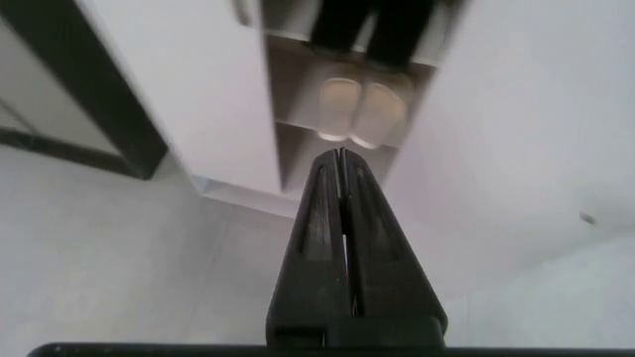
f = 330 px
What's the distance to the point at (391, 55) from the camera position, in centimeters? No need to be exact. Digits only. 53
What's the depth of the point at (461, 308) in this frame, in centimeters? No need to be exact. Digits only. 95
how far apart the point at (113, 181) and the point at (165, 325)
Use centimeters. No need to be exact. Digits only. 55
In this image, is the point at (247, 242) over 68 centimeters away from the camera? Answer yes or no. yes
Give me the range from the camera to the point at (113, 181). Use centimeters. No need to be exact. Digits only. 116
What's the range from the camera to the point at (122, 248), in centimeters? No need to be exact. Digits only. 106
